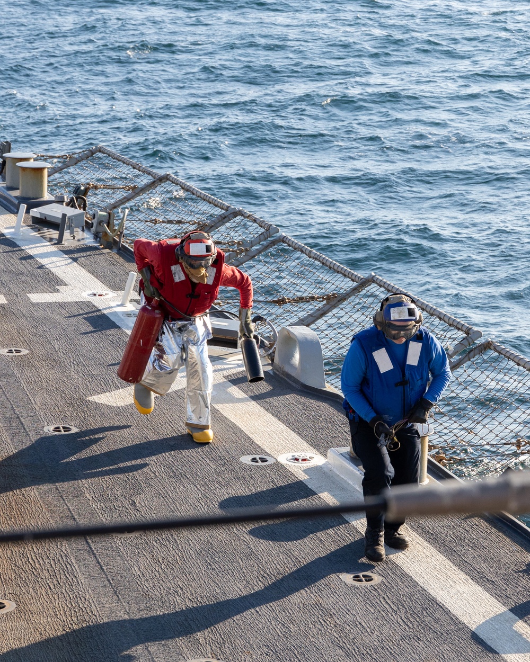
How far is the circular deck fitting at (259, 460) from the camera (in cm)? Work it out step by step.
Opposite edges: (240, 460), (275, 460)
Physical span ~ 31.3 cm
Span in the image = 275 - 240 = 35 px
Focal length ~ 1680 px
Depth = focal length * physical span / span in the image = 1680 * 31.3 / 35 = 1502.4 cm
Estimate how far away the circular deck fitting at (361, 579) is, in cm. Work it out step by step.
Opposite edges: (342, 580), (381, 577)
Physical span ~ 27.5 cm
Span in the image = sqrt((381 - 342)**2 + (580 - 577)**2) = 39 px
Depth = focal length * physical span / span in the image = 1680 * 27.5 / 39 = 1184.6 cm
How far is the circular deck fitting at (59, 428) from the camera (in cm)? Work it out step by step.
Opposite edges: (44, 430), (79, 430)
Physical span ~ 32.5 cm
Span in the image = 79 - 44 = 35 px
Depth = focal length * physical span / span in the image = 1680 * 32.5 / 35 = 1560.0 cm
